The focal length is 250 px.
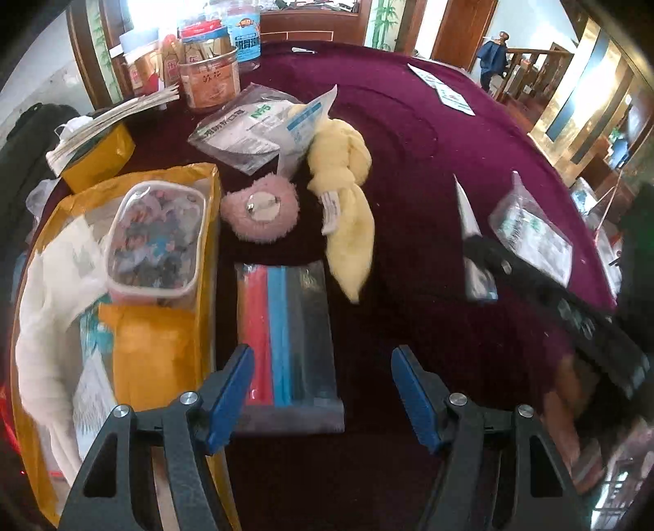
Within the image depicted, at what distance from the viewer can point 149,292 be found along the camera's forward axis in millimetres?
115

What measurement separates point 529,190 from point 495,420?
364 millimetres

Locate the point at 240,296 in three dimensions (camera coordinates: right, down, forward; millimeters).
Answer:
(-49, 9, 143)

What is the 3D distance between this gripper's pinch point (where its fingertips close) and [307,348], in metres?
0.011

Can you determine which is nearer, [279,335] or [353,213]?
[279,335]

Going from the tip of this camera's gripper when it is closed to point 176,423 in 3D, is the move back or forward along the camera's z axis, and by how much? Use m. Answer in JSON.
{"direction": "back", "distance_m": 0.072}

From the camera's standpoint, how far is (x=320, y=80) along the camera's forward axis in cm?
31.6

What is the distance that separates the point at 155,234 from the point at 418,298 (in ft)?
0.613

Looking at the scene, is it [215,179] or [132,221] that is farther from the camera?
[215,179]

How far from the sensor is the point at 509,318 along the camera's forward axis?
17.2cm

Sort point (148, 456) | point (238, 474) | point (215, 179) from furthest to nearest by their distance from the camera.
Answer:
point (215, 179), point (238, 474), point (148, 456)

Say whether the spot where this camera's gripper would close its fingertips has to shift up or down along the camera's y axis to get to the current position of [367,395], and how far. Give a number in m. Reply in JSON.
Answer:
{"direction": "down", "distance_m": 0.036}

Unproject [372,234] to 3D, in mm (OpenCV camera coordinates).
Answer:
(36, -34, 177)

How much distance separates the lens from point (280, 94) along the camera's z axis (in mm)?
254

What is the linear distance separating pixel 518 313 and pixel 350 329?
0.159 meters

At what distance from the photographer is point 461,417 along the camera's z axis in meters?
0.063

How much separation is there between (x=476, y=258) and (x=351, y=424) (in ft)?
0.433

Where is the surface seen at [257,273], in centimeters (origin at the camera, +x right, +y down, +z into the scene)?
(-3.9, -0.5, 14.7)

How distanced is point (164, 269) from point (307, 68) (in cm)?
45.2

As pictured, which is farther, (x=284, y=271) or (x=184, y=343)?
(x=284, y=271)

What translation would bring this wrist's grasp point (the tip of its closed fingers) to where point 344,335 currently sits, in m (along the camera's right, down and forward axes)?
(0.014, 0.000, 0.026)

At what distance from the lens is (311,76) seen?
32.3 cm

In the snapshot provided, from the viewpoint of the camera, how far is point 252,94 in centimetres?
25.6

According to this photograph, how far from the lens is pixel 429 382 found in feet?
0.275

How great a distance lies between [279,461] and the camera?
0.121 metres

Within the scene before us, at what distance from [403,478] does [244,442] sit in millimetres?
104

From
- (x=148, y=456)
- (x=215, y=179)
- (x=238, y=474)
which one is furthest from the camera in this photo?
(x=215, y=179)
